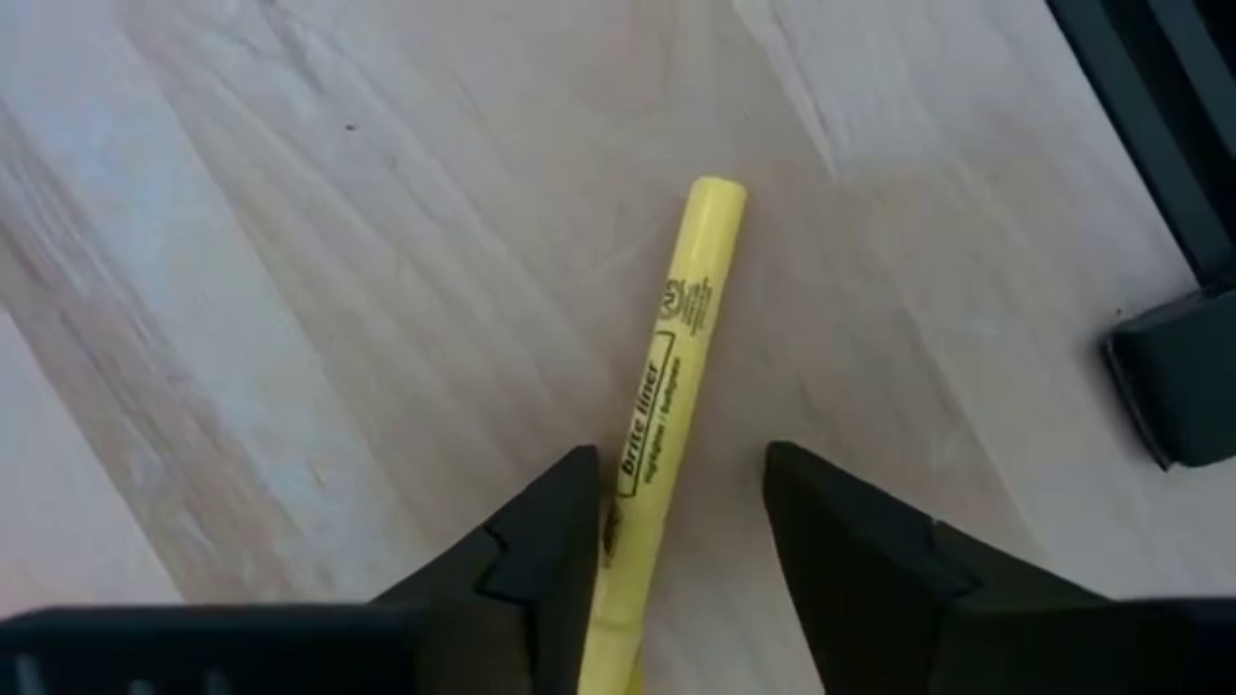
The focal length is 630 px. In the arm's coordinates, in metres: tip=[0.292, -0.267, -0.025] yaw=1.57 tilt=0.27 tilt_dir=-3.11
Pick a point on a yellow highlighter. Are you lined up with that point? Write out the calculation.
Yellow highlighter: at (665, 348)
Where the gripper would land: (680, 463)
Gap right in the picture ≈ -0.003 m
Gap up in the picture ≈ 0.022 m
Picture right, in the arm's axes = (cos(yaw), sin(yaw)) = (cos(1.57), sin(1.57)) = (0.001, 1.000)
Picture up, in the arm's axes = (-sin(yaw), cos(yaw)) = (-1.000, 0.001)
Move = gap right × picture right + gap up × picture up = -0.003 × (0.001, 1.000) + 0.022 × (-1.000, 0.001) = (-0.022, -0.003) m
Goal = tip + move = (0.292, -0.267) + (-0.022, -0.003) = (0.270, -0.270) m
Length of the move = √((-0.022)² + (-0.003)²) = 0.022 m
Lined up (within 0.02 m)? 0.022 ≥ 0.02, so no
